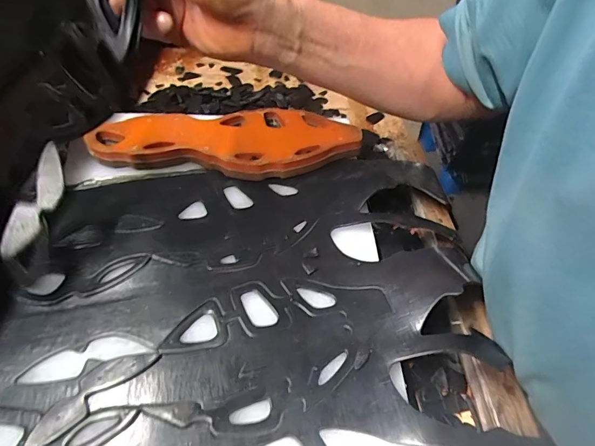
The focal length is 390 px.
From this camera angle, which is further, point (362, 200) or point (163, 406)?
point (362, 200)

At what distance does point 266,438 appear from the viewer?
26.0cm

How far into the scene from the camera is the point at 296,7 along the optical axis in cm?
30.1

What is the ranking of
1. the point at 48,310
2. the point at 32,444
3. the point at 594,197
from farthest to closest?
1. the point at 48,310
2. the point at 32,444
3. the point at 594,197

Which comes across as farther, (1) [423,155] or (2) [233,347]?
(1) [423,155]

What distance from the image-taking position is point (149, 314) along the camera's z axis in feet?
1.052

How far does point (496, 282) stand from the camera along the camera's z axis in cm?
28.8

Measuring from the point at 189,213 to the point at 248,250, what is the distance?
78mm

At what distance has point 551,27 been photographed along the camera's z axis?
0.772 feet

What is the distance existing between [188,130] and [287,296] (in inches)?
9.54

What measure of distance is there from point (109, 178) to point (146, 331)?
0.654 ft

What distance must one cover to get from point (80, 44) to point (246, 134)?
0.207 meters

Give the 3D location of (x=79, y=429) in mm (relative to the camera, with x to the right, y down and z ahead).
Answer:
(-145, 137, 261)

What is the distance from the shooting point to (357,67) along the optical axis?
338 mm

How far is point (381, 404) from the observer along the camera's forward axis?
27.1 cm

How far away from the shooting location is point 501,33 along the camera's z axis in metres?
0.278

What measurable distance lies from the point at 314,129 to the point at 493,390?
12.65 inches

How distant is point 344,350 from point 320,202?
0.165 m

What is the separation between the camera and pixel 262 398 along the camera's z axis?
0.279 m

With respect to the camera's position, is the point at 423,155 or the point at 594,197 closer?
the point at 594,197

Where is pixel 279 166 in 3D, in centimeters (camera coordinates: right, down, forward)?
(-2.0, -6.1, 42.8)

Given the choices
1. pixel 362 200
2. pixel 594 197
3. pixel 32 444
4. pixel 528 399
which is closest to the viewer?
pixel 594 197

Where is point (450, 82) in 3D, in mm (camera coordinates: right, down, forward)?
(141, -130, 363)
